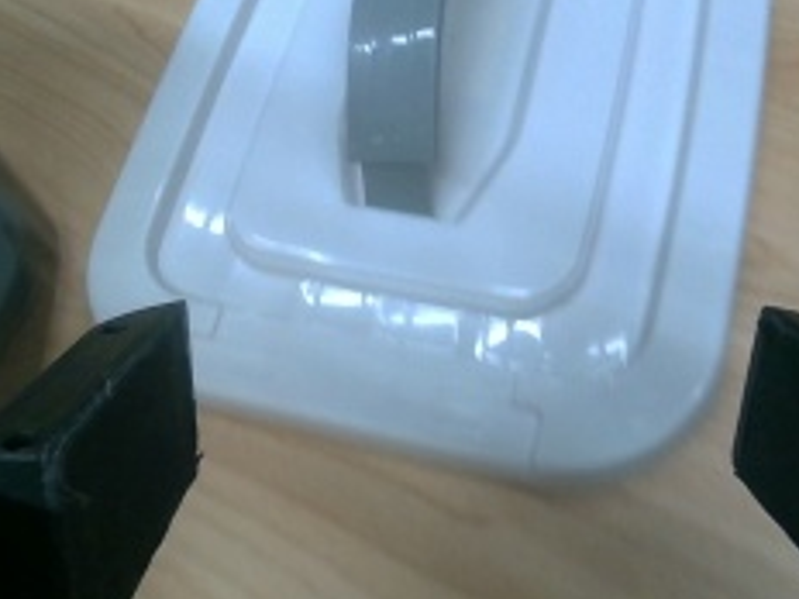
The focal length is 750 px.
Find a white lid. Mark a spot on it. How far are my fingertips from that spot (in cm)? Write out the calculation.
Where the fingertips would meet: at (450, 359), depth ≈ 11.2 cm
White lid: at (490, 335), depth ≈ 19.4 cm
Ahead = object depth - fingertip depth = 19.4 - 11.2 = 8.2 cm
Right of the fingertips ≈ 1.7 cm
Down from the fingertips ≈ -0.1 cm
Total distance = √(ahead² + right² + down²) = √(8.2² + 1.7² + (-0.1)²) = 8.4 cm
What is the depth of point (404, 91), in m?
0.19
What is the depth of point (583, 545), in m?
0.17
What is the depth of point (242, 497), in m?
0.19
